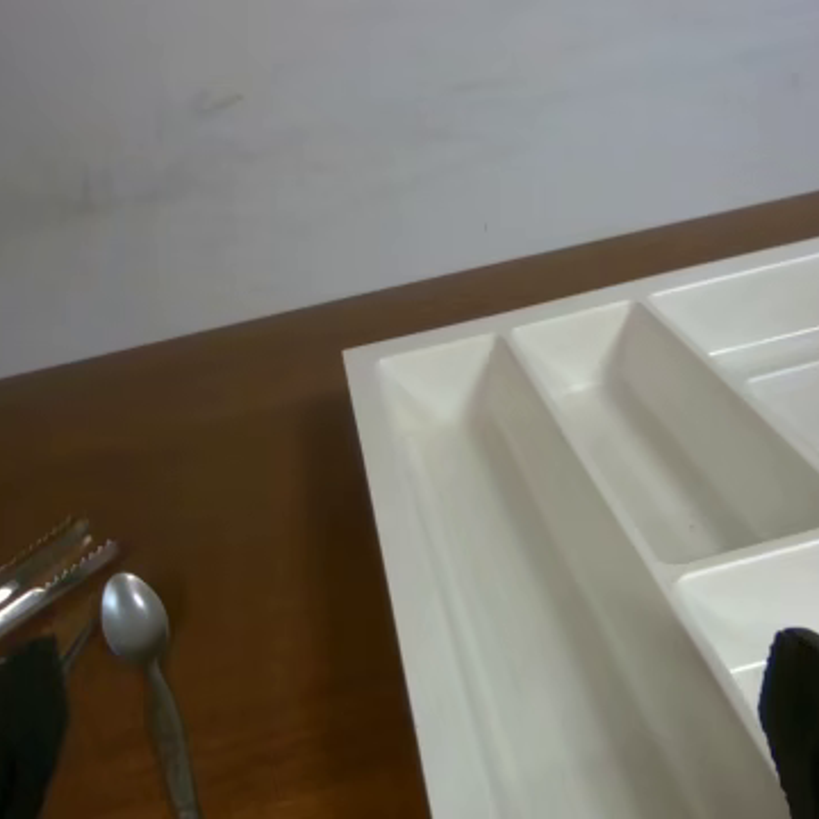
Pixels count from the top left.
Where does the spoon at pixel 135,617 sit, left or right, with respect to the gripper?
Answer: left
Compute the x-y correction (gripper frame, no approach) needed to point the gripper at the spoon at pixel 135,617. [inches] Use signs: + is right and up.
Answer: -4.9, -5.9
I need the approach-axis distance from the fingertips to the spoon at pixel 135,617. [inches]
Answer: 7.0
